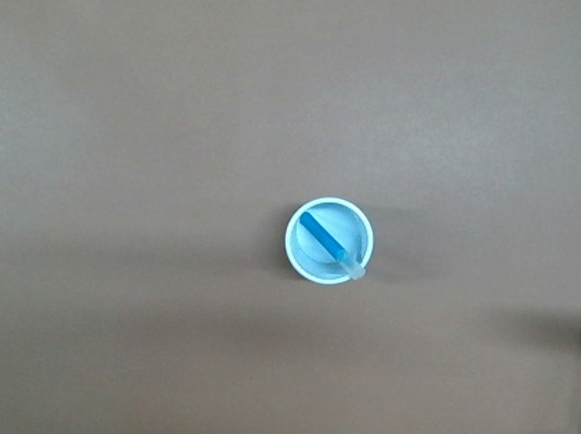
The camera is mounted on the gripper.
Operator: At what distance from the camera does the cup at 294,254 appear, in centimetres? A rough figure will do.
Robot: 56 centimetres
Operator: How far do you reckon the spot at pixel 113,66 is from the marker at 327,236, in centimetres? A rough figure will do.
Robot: 32 centimetres
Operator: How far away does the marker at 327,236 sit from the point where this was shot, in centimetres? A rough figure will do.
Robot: 59 centimetres
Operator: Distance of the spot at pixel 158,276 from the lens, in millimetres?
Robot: 661 millimetres
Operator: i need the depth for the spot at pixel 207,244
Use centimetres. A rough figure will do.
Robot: 65 centimetres
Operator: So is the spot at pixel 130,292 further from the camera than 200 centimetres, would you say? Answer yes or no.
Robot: no
